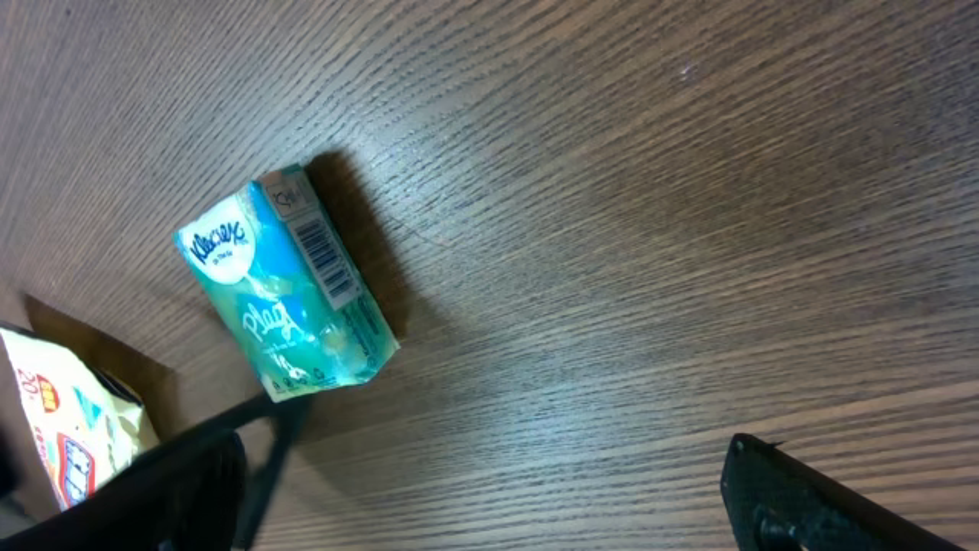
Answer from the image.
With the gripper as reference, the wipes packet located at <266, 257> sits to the left.
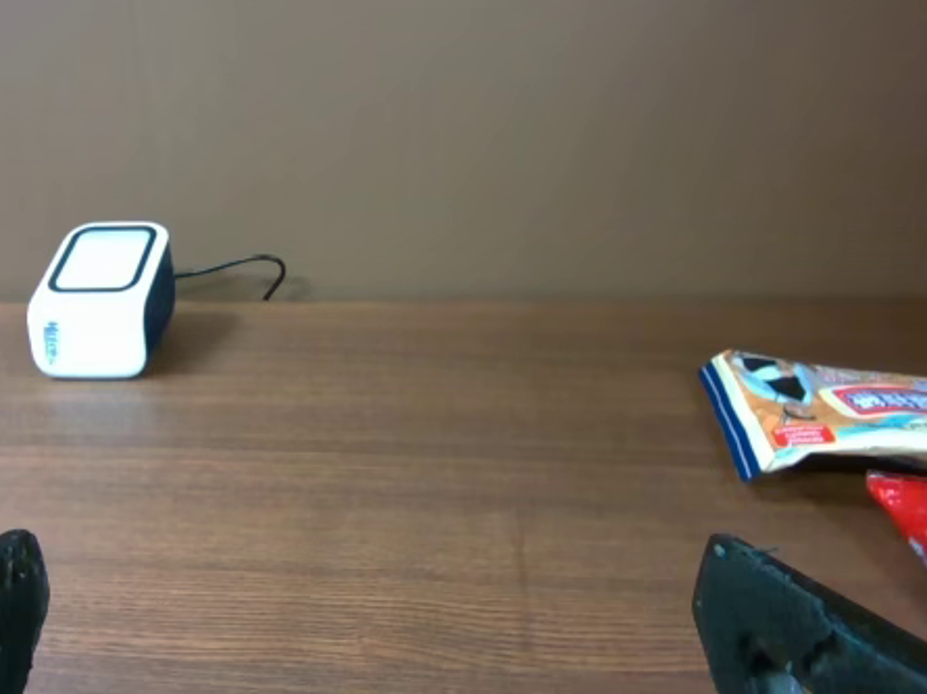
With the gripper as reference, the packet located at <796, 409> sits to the right.
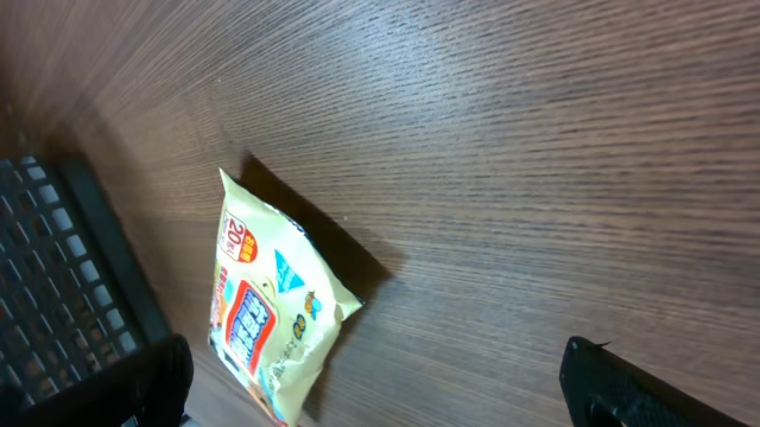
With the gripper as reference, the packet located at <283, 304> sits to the left.
